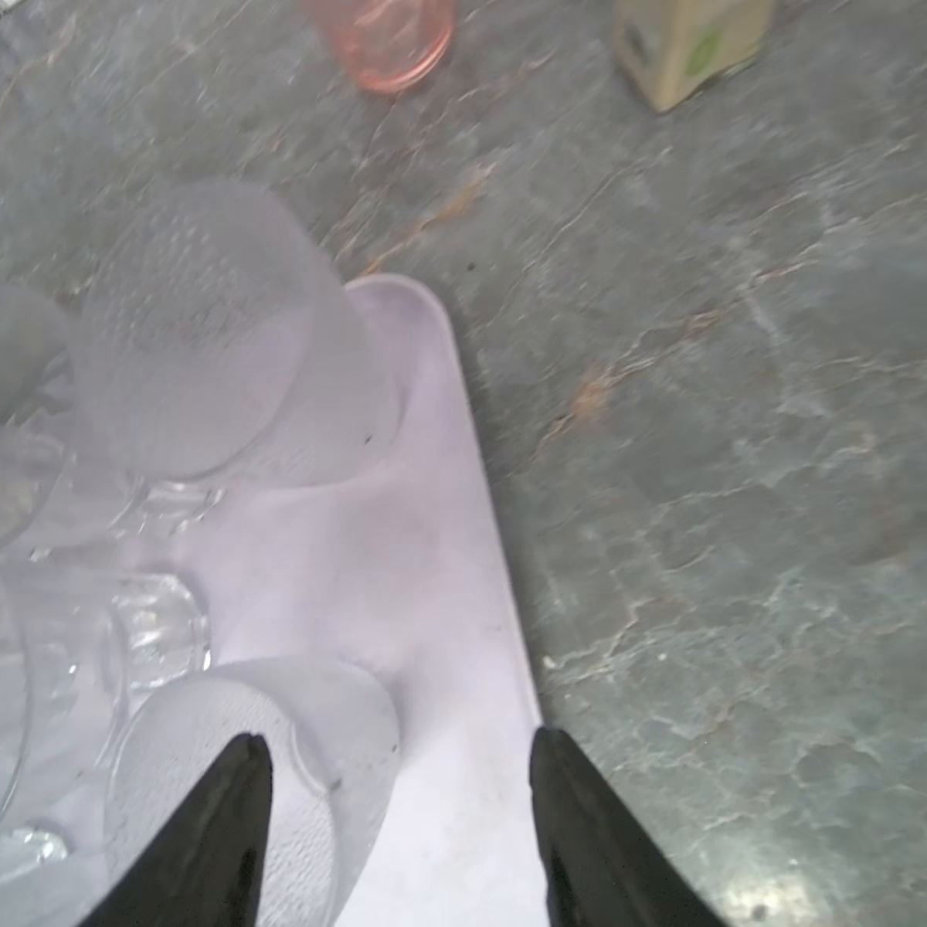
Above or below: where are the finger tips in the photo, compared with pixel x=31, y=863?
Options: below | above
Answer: above
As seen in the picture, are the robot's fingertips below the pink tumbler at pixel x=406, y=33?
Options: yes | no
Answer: yes
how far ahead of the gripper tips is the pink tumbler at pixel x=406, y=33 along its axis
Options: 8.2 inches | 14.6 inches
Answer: 8.2 inches
